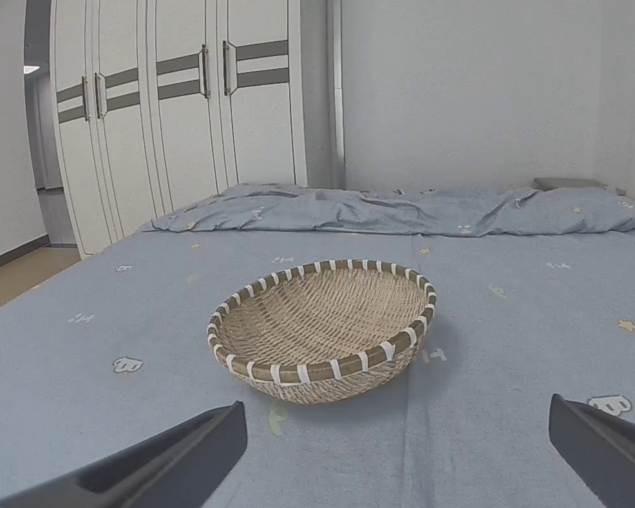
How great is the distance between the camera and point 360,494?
246 mm

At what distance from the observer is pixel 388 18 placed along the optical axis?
155.9cm

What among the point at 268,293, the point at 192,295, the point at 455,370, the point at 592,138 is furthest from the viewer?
the point at 592,138

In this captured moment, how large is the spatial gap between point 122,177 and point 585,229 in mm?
2079

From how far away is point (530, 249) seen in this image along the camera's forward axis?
0.69 meters

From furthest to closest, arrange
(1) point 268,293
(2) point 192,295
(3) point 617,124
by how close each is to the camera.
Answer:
(3) point 617,124, (2) point 192,295, (1) point 268,293

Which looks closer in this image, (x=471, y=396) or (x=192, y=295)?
(x=471, y=396)

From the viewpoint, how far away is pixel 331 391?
0.31m

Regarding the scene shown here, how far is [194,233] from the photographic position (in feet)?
3.42

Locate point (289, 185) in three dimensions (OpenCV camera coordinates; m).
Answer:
(-0.118, -0.278, 1.373)

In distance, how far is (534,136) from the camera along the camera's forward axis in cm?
156.5

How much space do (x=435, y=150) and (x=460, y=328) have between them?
1.54 meters

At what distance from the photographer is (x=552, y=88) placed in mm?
1444

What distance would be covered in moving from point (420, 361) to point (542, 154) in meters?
1.81

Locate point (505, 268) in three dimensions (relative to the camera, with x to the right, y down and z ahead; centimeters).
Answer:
(38.1, 3.1, 60.9)

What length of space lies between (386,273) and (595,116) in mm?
1943

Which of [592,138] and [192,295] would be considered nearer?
[192,295]

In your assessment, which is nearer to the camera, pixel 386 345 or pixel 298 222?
pixel 386 345

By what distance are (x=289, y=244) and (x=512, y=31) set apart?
5.637 ft

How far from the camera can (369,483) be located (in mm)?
255

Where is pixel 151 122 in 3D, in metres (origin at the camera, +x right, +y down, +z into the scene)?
(-0.838, -0.628, 1.548)

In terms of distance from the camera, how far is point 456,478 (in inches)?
9.51

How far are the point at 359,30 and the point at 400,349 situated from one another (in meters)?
1.87
